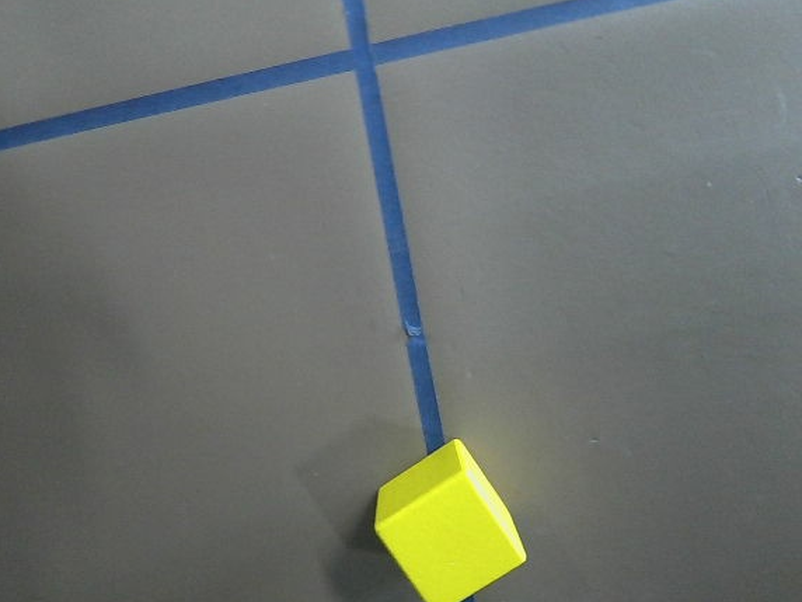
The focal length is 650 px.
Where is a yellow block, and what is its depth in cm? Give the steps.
Position in the image: (445, 526)
Edge pixels: (408, 470), (484, 585)
Size in the image = √((484 - 408)² + (585 - 470)²) = 138 px
Physical size ≈ 6.2 cm
Distance = focal length × physical size / size in the image = 650 × 6.2 / 138 = 29.2 cm
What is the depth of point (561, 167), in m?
0.308
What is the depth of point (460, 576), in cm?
28.4
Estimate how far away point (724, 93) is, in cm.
30.0
